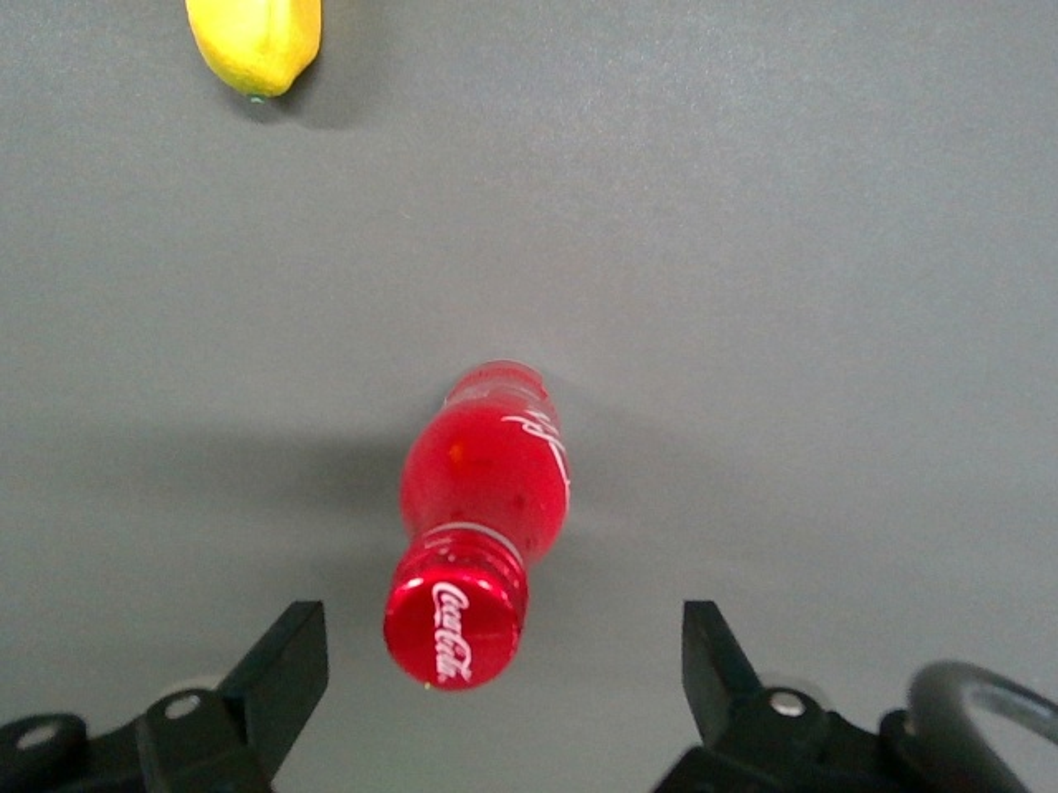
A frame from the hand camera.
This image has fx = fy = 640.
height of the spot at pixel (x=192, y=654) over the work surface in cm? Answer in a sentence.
It's 0.0 cm up.

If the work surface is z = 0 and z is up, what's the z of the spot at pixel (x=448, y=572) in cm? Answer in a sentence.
It's 18.5 cm up.

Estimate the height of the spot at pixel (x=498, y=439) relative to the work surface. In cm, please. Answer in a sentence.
It's 12.6 cm up.

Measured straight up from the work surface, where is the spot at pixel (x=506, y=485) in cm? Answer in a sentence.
Its height is 14.2 cm.

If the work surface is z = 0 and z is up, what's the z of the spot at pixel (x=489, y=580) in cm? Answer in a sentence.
Its height is 18.5 cm.

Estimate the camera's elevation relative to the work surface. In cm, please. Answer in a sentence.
The camera is at 29.4 cm.

